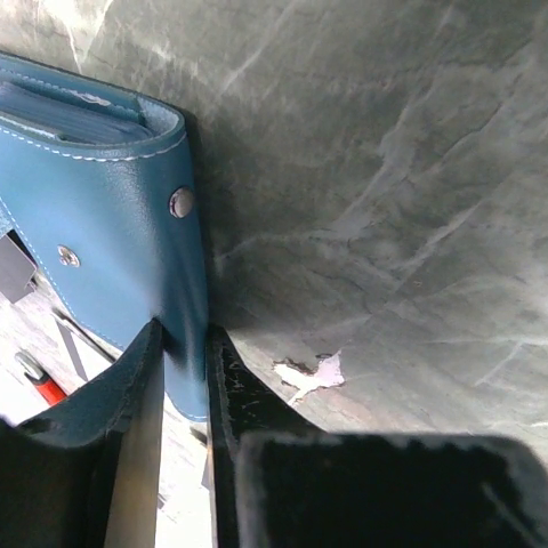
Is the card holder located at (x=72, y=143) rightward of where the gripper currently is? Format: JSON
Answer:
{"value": false}
